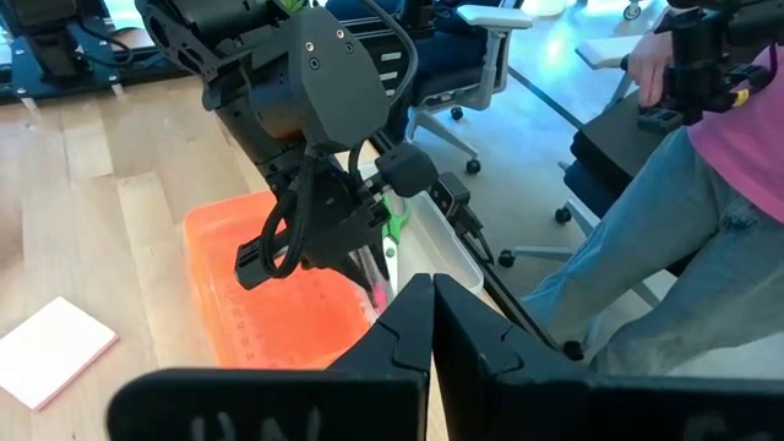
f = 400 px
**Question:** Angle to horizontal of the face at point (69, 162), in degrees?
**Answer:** 0

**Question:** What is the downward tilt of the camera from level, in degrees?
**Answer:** 49

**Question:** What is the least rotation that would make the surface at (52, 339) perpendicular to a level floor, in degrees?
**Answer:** 89

